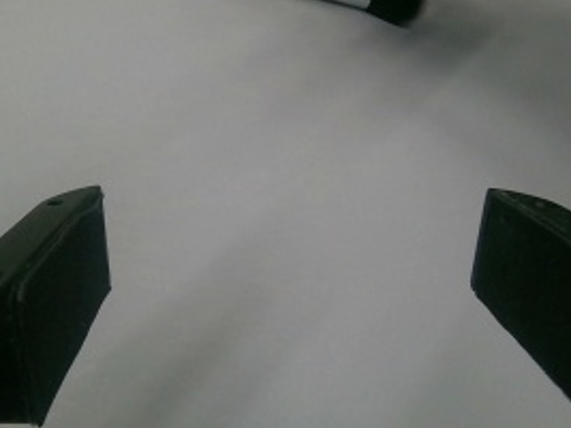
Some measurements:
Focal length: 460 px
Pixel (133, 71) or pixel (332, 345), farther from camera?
pixel (133, 71)

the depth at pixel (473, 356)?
approx. 17.7 centimeters

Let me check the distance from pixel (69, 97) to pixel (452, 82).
approx. 20.7 centimeters

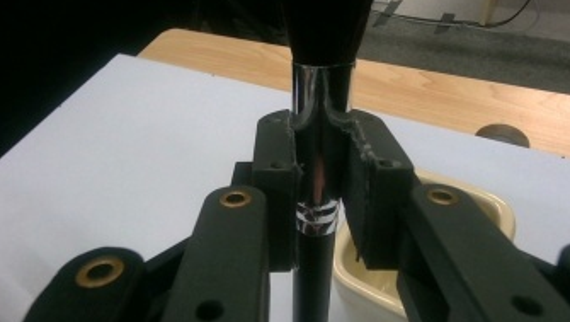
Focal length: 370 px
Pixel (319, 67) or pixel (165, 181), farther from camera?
pixel (165, 181)

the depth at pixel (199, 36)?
approx. 60.3 centimeters

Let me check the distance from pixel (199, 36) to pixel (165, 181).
approx. 30.1 centimeters

